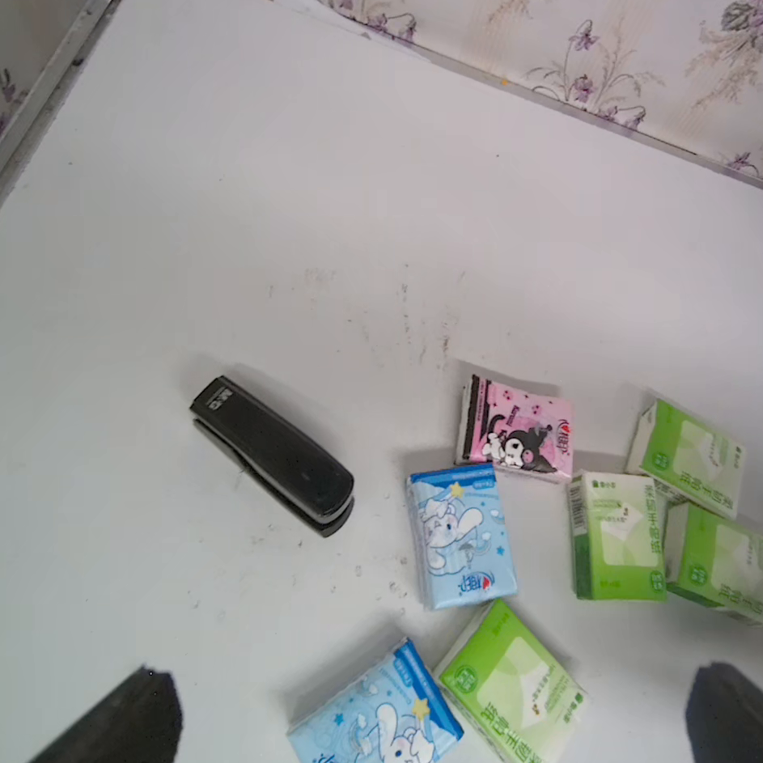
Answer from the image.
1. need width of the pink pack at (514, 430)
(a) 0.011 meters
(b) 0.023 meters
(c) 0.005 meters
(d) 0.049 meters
d
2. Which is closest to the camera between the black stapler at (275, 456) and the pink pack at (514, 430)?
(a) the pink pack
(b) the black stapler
b
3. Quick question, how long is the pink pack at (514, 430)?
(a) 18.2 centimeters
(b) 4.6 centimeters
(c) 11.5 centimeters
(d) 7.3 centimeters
d
